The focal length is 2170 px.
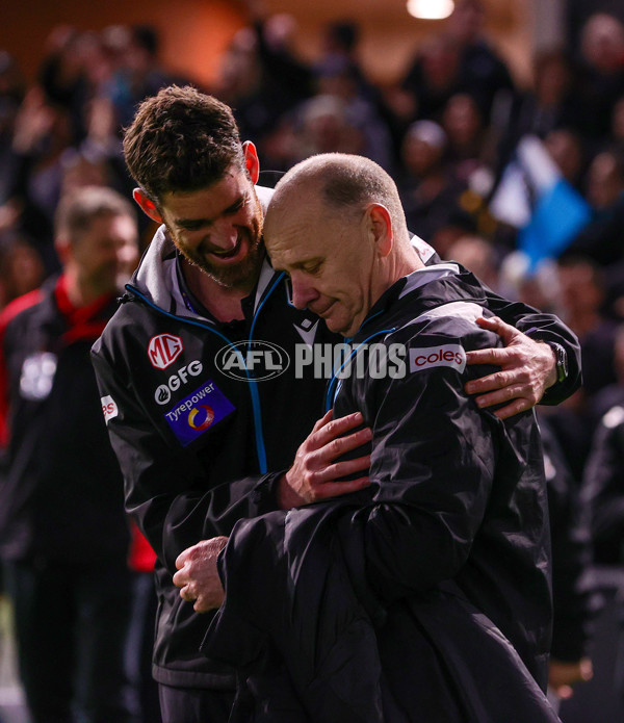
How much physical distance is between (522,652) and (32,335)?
479cm

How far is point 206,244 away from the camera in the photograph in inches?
186

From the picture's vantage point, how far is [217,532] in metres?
4.29

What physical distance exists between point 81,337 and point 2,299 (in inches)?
220

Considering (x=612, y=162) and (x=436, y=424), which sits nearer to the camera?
(x=436, y=424)

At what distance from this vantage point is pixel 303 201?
4.15 metres

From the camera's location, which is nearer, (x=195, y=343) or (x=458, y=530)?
(x=458, y=530)

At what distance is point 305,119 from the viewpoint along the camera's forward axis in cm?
1448

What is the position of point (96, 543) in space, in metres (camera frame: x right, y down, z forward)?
(-0.78, 0.66, 7.85)

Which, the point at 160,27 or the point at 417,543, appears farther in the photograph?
the point at 160,27

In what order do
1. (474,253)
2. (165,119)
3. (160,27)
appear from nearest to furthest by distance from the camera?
(165,119), (474,253), (160,27)

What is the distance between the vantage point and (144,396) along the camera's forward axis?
15.8ft

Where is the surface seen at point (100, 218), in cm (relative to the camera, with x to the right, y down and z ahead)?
(-81, -55, 836)

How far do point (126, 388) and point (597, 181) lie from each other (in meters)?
9.33

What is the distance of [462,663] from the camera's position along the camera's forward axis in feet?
12.1

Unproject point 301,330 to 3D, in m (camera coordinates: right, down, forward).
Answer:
(-0.02, -0.07, 4.78)

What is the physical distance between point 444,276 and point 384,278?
12 centimetres

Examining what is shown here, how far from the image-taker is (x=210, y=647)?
390 centimetres

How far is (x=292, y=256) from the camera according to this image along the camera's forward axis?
4.20 m

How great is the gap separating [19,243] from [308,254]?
34.4ft

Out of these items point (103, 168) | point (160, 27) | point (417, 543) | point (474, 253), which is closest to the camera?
point (417, 543)

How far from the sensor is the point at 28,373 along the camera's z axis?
8.39m

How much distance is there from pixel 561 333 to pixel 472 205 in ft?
33.7
